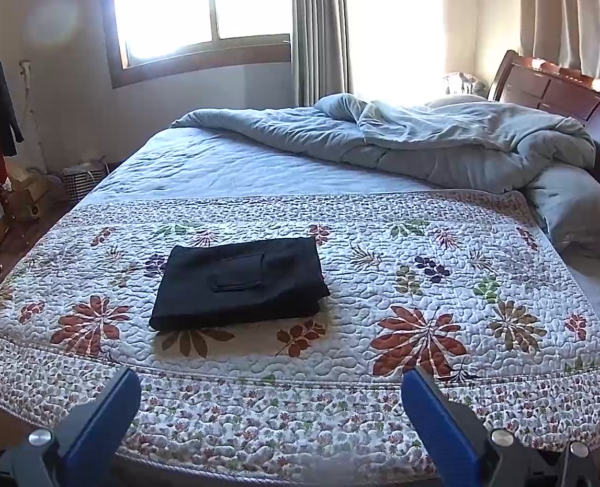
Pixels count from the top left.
Operator: What's the camera depth reading for the surface at (362, 343) in centimeters? Digits only.
Robot: 50.2
Operator: Checking: how far is the surface at (509, 97) from the surface at (362, 343) in centimeters? Digits only.
Robot: 172.7
Operator: The surface at (484, 318) closer than the surface at (256, 24)?
Robot: yep
Operator: Measure how far the surface at (484, 318) and the surface at (433, 145) are from each other. Answer in centimeters. Digits only.
Robot: 64.2
Operator: Is the surface at (265, 175) farther from the camera than the surface at (509, 97)?
Robot: nope
Operator: The surface at (3, 361) — depth in centimeters? Digits only.
Robot: 41.0
